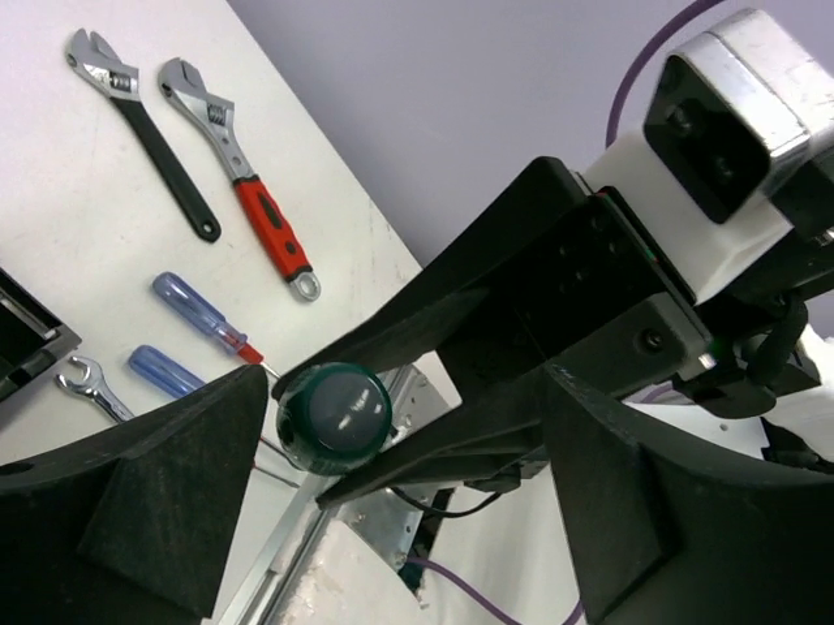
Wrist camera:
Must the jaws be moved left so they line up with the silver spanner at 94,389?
Yep.

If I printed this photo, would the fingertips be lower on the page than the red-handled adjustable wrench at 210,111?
Yep.

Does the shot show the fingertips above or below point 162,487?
The fingertips appear above point 162,487 in the shot.

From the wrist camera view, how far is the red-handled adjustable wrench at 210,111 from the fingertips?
Around 42.4 centimetres to the red-handled adjustable wrench at 210,111.

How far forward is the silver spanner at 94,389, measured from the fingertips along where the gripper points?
Roughly 8.8 centimetres.

